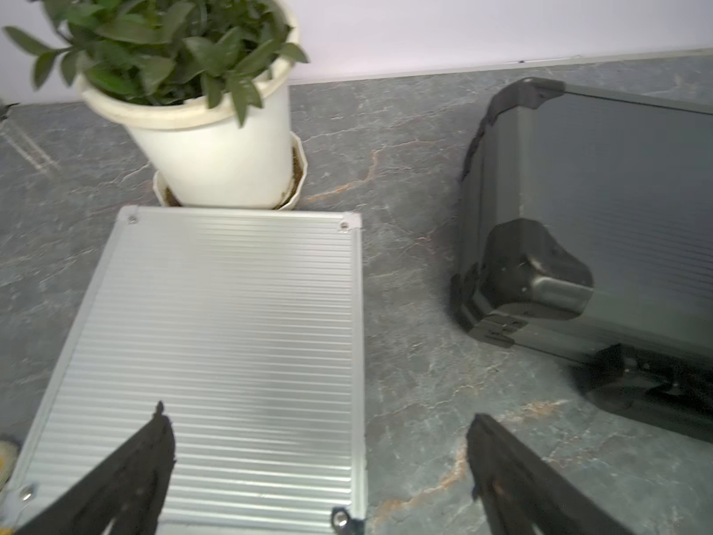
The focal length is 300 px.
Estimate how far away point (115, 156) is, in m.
0.376
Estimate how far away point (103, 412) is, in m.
0.191
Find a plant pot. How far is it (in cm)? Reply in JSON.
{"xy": [222, 164], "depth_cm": 24.3}
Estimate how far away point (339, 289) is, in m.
0.220
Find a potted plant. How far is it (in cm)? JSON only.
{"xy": [181, 69], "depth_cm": 18.1}
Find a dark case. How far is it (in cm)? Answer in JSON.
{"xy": [600, 184], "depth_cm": 20.3}
